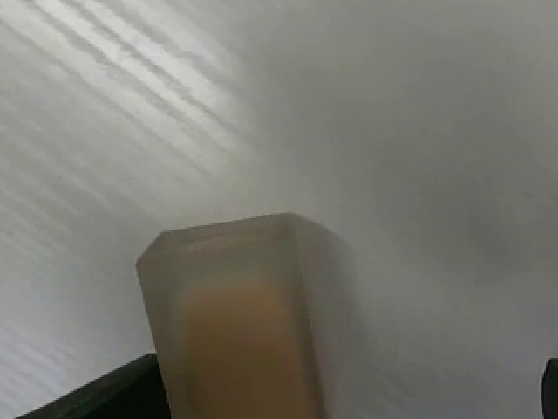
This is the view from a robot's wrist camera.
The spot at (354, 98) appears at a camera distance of 15.7 centimeters.
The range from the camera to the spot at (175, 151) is 16.0 centimeters.
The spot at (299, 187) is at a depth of 16.1 centimeters.
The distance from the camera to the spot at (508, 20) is 15.4 centimeters.
